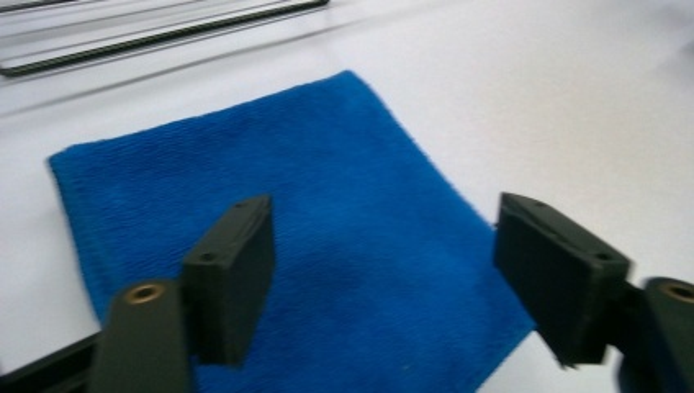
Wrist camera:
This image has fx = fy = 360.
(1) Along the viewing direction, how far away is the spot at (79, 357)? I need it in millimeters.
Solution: 60
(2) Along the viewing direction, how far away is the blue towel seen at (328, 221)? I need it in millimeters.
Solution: 155
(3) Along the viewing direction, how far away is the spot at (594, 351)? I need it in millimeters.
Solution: 69
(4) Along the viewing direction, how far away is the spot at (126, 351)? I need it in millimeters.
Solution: 52
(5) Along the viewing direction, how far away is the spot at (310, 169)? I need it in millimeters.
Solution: 169
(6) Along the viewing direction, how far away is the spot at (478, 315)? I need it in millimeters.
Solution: 140
